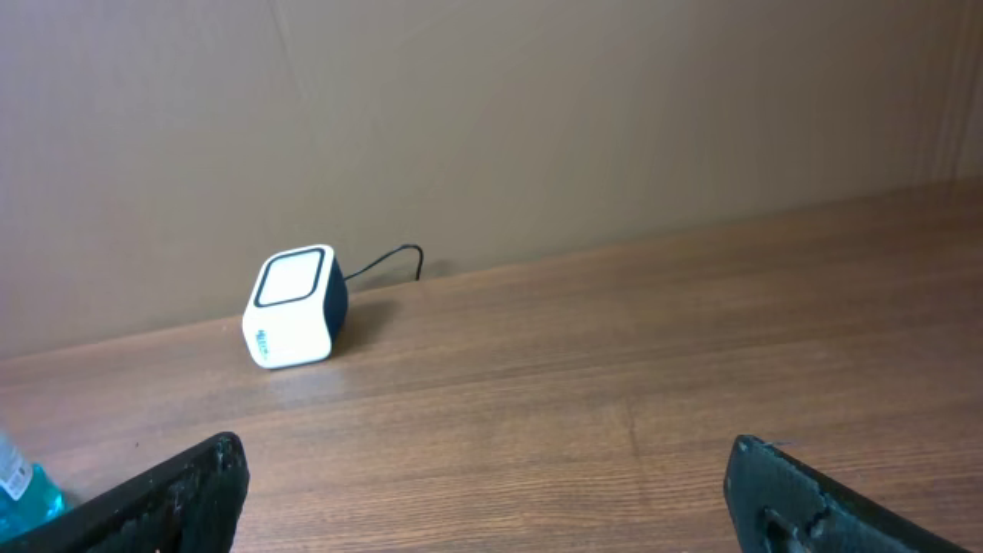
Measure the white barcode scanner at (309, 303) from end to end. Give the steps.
Real size ≈ 10.8 cm
Edge pixels: (243, 316), (346, 297)
Size in the image = sqrt((346 - 243)^2 + (316 - 297)^2) = 105 px
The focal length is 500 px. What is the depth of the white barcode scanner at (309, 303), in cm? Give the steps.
Depth = focal length * real size / size in the image = 500 * 10.8 / 105 = 51.4 cm
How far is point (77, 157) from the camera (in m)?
0.61
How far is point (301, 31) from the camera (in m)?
0.54
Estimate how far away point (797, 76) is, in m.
0.55
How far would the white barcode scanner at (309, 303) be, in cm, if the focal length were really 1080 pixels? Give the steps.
Depth = focal length * real size / size in the image = 1080 * 10.8 / 105 = 111.1 cm
